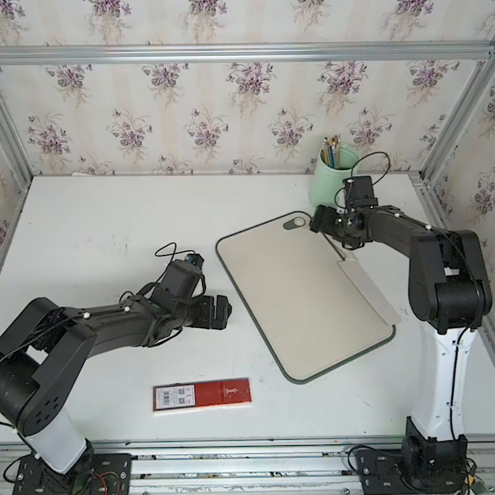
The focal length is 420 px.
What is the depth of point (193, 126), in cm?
115.9
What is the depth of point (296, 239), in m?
1.091
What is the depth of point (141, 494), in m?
0.728
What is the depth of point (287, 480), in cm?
75.0
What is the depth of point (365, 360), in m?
0.886
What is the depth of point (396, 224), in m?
0.713
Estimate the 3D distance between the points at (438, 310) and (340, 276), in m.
0.417
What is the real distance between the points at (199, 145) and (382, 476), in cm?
86.9
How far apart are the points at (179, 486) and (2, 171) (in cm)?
88.7
